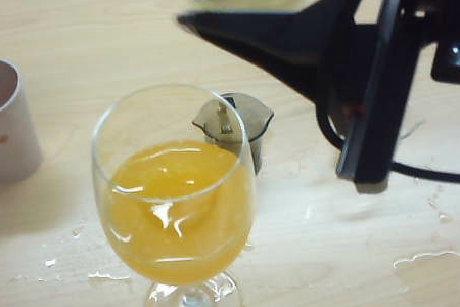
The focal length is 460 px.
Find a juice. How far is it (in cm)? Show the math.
Location: (178, 222)
Endpoints: (103, 212), (251, 212)
Size in the image = 251 - 103 = 148 px
Physical size: about 7.1 cm
Depth = focal length * physical size / size in the image = 460 * 7.1 / 148 = 22.1 cm
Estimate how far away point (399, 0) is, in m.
0.156
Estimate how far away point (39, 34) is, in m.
0.552
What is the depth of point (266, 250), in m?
0.380
